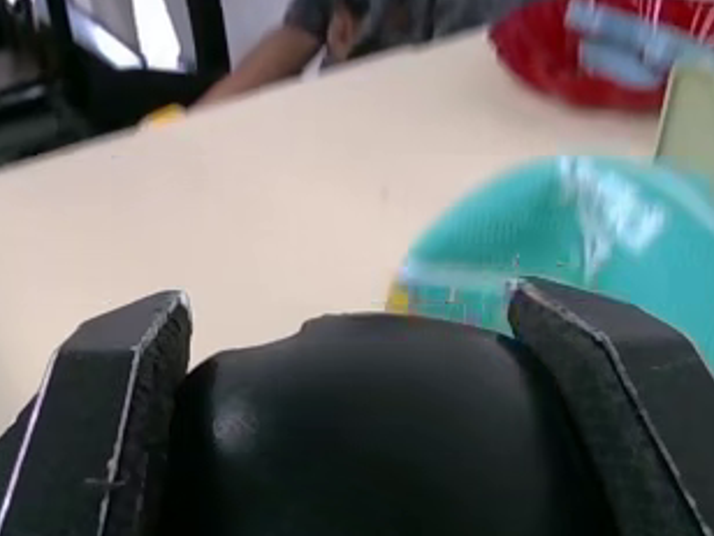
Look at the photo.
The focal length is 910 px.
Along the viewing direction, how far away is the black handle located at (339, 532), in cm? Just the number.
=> 6.8
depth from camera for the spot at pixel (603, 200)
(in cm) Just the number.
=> 30.3
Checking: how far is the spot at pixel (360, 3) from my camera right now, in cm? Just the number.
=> 133.2
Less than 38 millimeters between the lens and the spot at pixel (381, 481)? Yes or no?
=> no
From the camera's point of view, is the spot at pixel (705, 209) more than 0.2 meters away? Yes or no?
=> yes
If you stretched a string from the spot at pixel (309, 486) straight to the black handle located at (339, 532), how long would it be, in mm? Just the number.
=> 5
